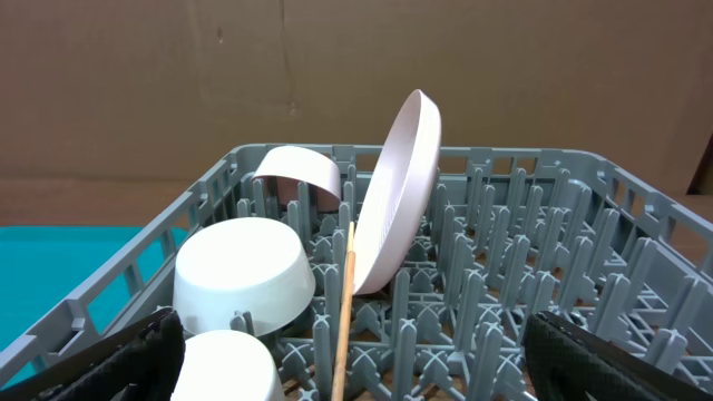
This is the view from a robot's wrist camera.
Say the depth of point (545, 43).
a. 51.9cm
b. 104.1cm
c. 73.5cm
a
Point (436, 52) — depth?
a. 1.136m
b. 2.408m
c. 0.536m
c
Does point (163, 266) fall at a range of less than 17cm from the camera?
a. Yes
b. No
b
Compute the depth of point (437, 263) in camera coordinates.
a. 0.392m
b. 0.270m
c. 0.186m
a
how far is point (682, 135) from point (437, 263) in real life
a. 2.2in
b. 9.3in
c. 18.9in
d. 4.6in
c
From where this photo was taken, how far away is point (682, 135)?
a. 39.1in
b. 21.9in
b
